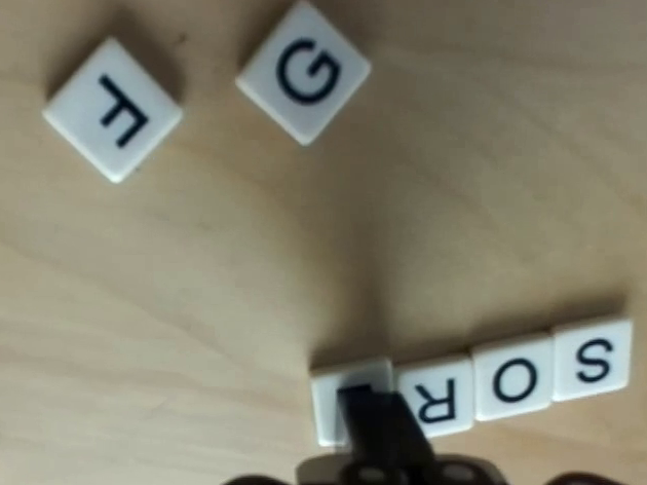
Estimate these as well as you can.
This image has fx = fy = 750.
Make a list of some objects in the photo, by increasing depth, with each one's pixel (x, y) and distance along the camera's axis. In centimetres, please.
- white letter tile: [110, 110]; 13.6 cm
- white letter tile: [304, 73]; 13.8 cm
- white letter tile: [593, 358]; 17.1 cm
- white letter tile: [515, 377]; 17.1 cm
- white letter tile: [440, 396]; 17.2 cm

